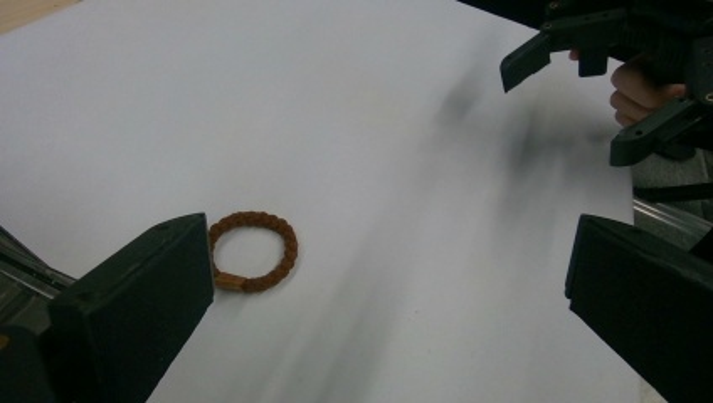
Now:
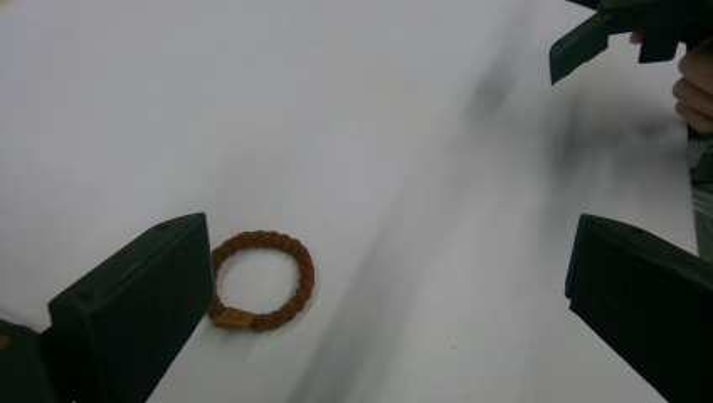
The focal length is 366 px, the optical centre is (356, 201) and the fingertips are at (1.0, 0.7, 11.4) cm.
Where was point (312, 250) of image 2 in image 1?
[296, 228]
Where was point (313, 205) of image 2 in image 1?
[298, 192]
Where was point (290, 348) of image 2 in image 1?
[275, 309]
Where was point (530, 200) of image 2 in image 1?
[492, 195]
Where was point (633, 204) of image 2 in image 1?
[581, 201]
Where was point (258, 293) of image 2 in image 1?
[248, 261]
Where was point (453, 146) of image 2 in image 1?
[423, 147]
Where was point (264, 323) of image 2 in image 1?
[254, 285]
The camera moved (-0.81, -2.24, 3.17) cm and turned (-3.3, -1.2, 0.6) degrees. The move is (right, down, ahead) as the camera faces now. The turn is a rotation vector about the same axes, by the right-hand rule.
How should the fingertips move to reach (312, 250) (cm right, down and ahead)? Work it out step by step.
Match in image 1: (296, 228)
Lens distortion: small
Without the rotation = (296, 228) rotated by (3.3, 1.2, -0.6) degrees = (304, 207)
Disparity in y = 207 - 250 = -43 px
Pixels from centre = 207 - 201 = 6 px
Depth = (focal length * move down - pixels from centre * move ahead) / disparity = (366 * (-2.24) - 6 * 3.17) / (-43) = (-819.84 - 19.02) / (-43) = -838.86 / (-43) = 19.5 cm
Right of the camera = (x - centre x) * depth / focal length = (312 - 356) * 19.5 / 366 = -2.3 cm
Down from the camera = (y - centre y) * depth / focal length = (250 - 201) * 19.5 / 366 = 2.6 cm
From the fingertips = (right, down, depth) - fingertips = (-2.3, 2.6, 19.5) - (1.0, 0.7, 11.4) = (-3.3, 1.9, 8.1) cm
Is that point where the fingertips would close? no
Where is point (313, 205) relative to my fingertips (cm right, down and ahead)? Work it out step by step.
Match in image 1: (298, 192)
Lens distortion: small
Without the rotation = (298, 192) rotated by (3.3, 1.2, -0.6) degrees = (305, 171)
Disparity in y = 171 - 205 = -34 px
Pixels from centre = 171 - 201 = -30 px
Depth = (focal length * move down - pixels from centre * move ahead) / disparity = (366 * (-2.24) - (-30) * 3.17) / (-34) = (-819.84 - (-95.1)) / (-34) = -724.74 / (-34) = 21.3 cm
Right of the camera = (x - centre x) * depth / focal length = (313 - 356) * 21.3 / 366 = -2.5 cm
Down from the camera = (y - centre y) * depth / focal length = (205 - 201) * 21.3 / 366 = 0.2 cm
From the fingertips = (right, down, depth) - fingertips = (-2.5, 0.2, 21.3) - (1.0, 0.7, 11.4) = (-3.5, -0.5, 9.9) cm
Is that point where the fingertips would close? no
